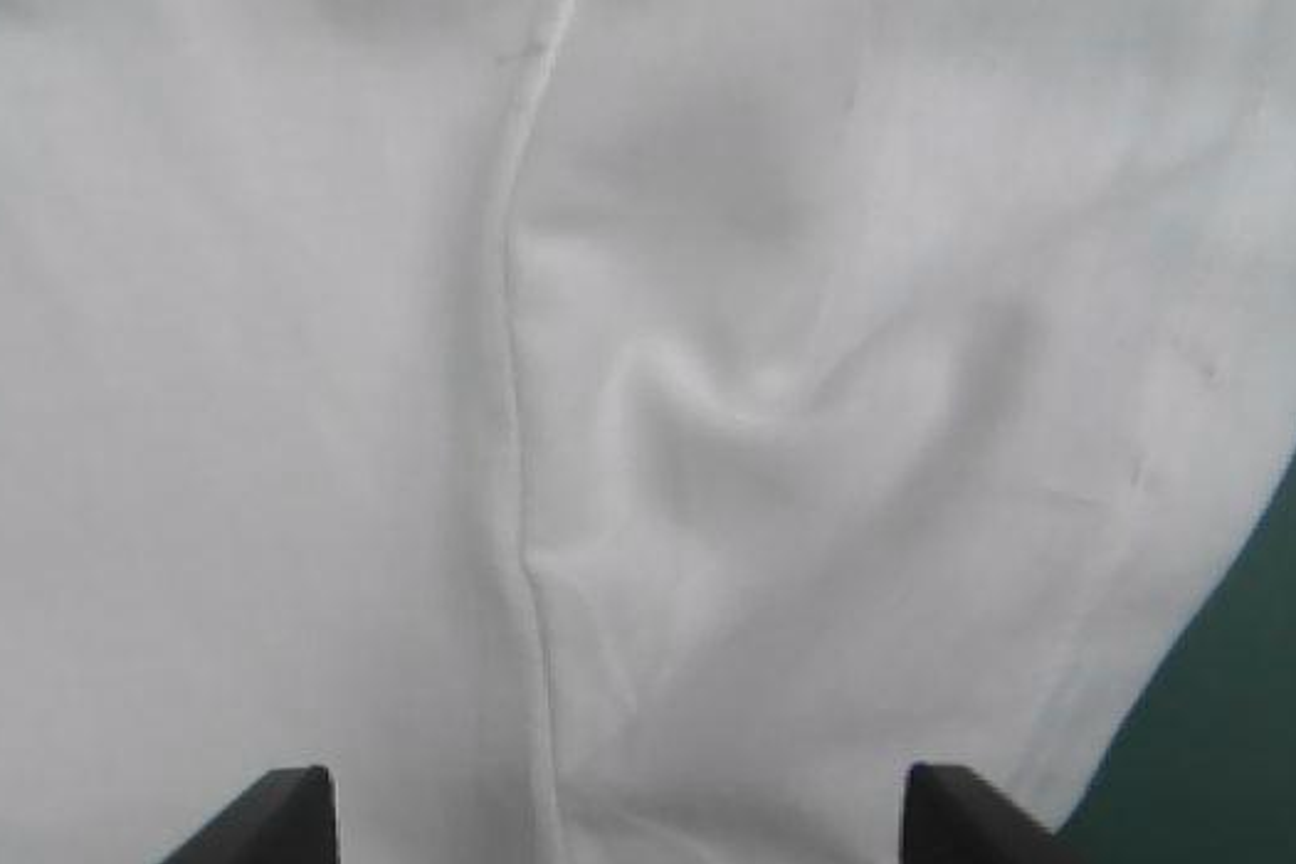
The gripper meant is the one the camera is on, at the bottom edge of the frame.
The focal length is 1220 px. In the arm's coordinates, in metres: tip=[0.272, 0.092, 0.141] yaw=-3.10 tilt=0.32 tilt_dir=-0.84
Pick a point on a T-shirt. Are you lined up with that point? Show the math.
T-shirt: at (615, 428)
Spot straight below the gripper: (690, 697)
Gap right in the picture ≈ -0.012 m
Gap up in the picture ≈ 0.041 m
Picture right, in the arm's axes = (cos(yaw), sin(yaw)) = (cos(-3.10), sin(-3.10)) = (-0.999, -0.042)
Picture up, in the arm's axes = (-sin(yaw), cos(yaw)) = (0.042, -0.999)
Move = gap right × picture right + gap up × picture up = -0.012 × (-0.999, -0.042) + 0.041 × (0.042, -0.999) = (0.014, -0.040) m
New position = tip + move = (0.272, 0.092) + (0.014, -0.040) = (0.286, 0.052) m
Distance to move = √(0.014² + (-0.040)²) = 0.042 m
Lined up (within 0.02 m)? 0.042 ≥ 0.02, so no
